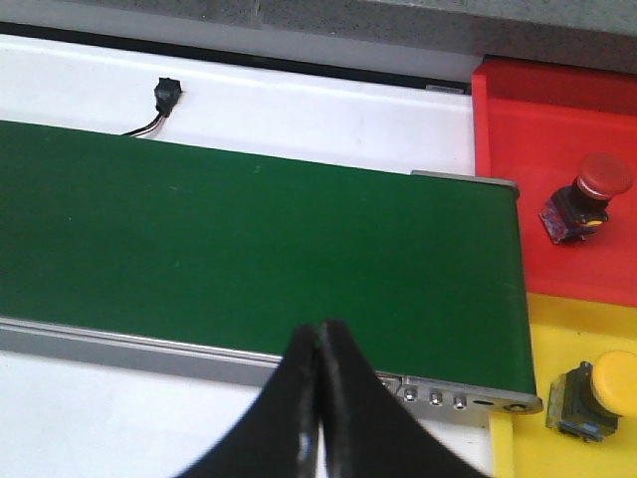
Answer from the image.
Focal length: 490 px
### The red tray @ [542, 117], the red button @ [604, 178]: which is nearer to the fingertips?
The red button, it's closer.

### How far is it, along the gripper's heading, from the fingertips to the yellow tray @ [573, 331]?
The yellow tray @ [573, 331]: 8.2 inches.

### Estimate the camera's range to the yellow button @ [615, 367].
The camera is 11.1 inches from the yellow button @ [615, 367].

### Please tell me if, in the camera image, the end effector must shift up or down to be aimed at the yellow button @ [615, 367].
Go down to aim at the yellow button @ [615, 367].

### Check whether the yellow button @ [615, 367] lies right of the TCP.
yes

### The yellow tray @ [573, 331], left of the hand or right of it?
Going by the photo, right.

